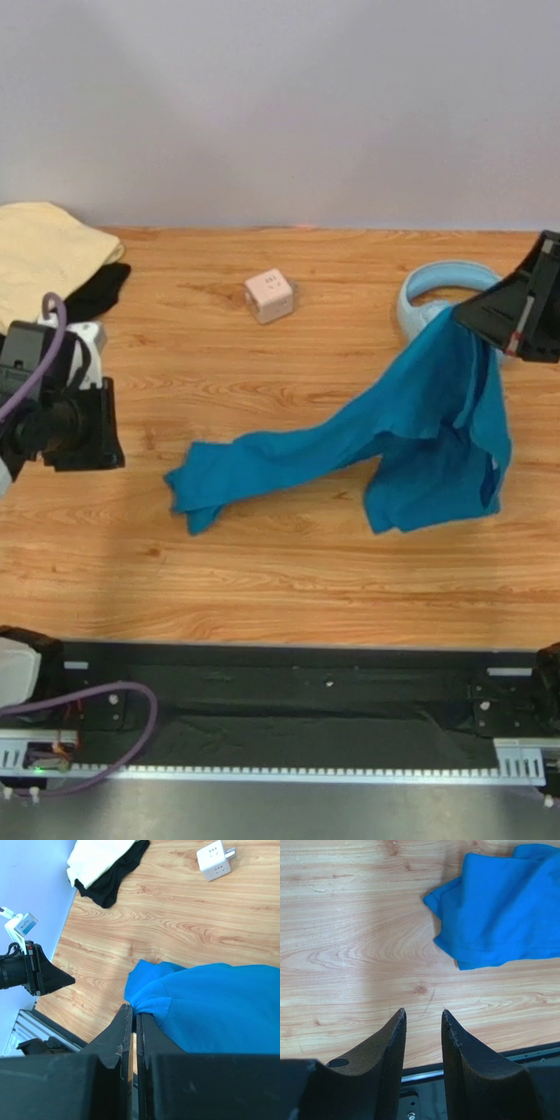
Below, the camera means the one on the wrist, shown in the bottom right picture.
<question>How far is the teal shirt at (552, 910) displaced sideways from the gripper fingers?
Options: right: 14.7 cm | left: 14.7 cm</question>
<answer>right: 14.7 cm</answer>
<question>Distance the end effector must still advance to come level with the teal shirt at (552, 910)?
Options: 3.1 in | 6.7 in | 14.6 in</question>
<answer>6.7 in</answer>
